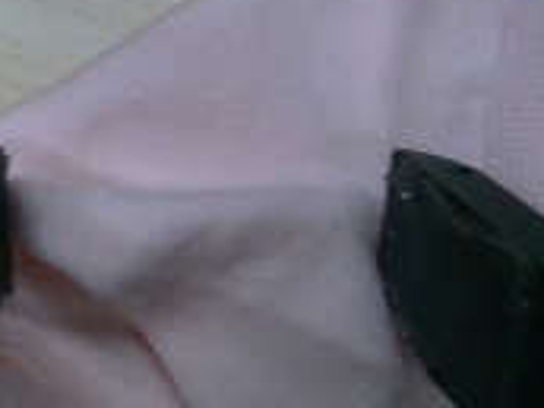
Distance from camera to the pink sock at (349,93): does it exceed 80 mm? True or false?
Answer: true
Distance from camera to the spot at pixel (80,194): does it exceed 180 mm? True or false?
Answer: false
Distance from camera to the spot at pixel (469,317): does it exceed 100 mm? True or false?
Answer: false
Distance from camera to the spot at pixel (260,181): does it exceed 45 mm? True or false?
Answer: true
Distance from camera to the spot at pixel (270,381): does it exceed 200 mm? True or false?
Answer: false
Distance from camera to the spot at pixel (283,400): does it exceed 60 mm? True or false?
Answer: true
